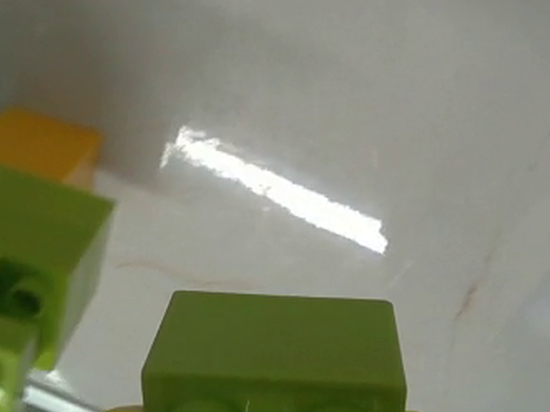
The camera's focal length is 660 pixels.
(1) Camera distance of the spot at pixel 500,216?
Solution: 22 cm.
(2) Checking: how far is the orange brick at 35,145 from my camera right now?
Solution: 20 cm.
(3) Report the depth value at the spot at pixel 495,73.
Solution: 19 cm.
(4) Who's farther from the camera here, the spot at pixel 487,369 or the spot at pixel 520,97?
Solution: The spot at pixel 487,369.
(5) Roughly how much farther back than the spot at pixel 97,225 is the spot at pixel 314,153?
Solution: 5 cm.
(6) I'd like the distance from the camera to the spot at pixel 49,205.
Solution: 16 cm.
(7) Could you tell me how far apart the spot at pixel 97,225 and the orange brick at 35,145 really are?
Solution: 5 cm.
